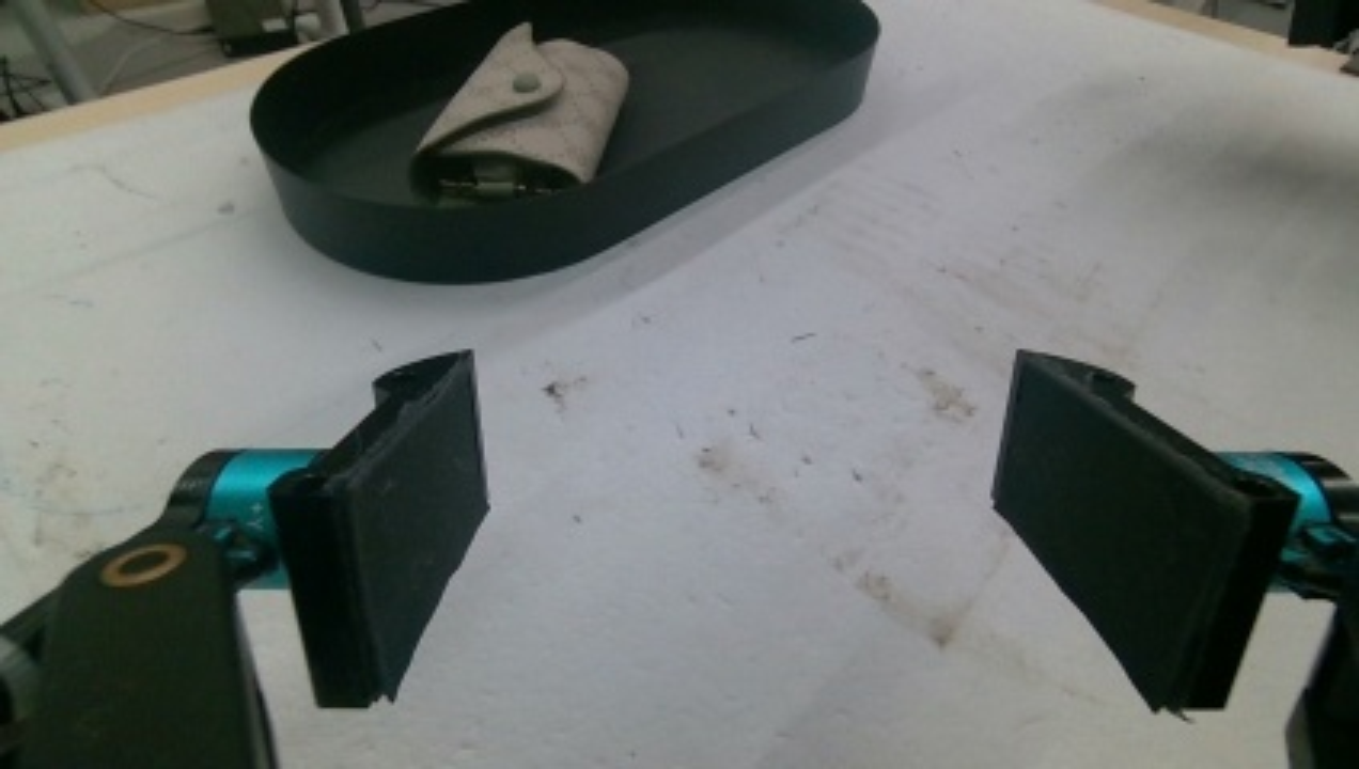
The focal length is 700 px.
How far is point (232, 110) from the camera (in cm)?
30.5
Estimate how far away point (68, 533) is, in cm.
16.4
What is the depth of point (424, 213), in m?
0.21
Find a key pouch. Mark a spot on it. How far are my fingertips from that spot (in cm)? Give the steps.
Where the fingertips would meet: pixel (739, 430), depth ~ 11.4 cm
Key pouch: pixel (511, 145), depth ~ 24.3 cm
Forward = object depth - fingertip depth = 24.3 - 11.4 = 12.9 cm
Right of the fingertips ~ -6.9 cm
Down from the fingertips ~ -9.1 cm
Distance = sqrt(forward**2 + right**2 + down**2) = sqrt(12.9**2 + (-6.9)**2 + (-9.1)**2) = 17.2 cm
